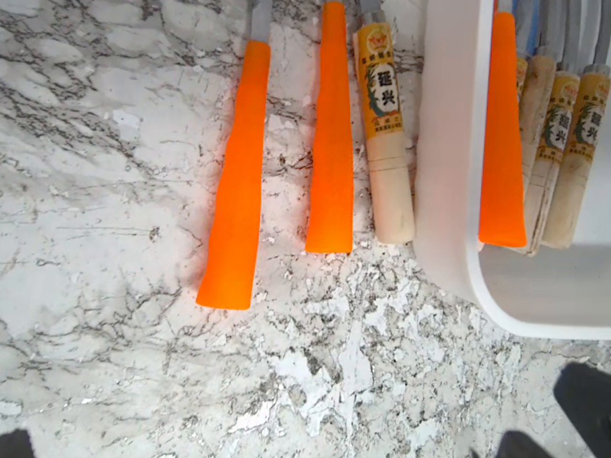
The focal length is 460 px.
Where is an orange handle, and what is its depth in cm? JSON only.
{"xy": [233, 239], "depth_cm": 25.6}
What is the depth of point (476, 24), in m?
0.243
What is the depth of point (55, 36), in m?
0.240
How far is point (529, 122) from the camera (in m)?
0.309
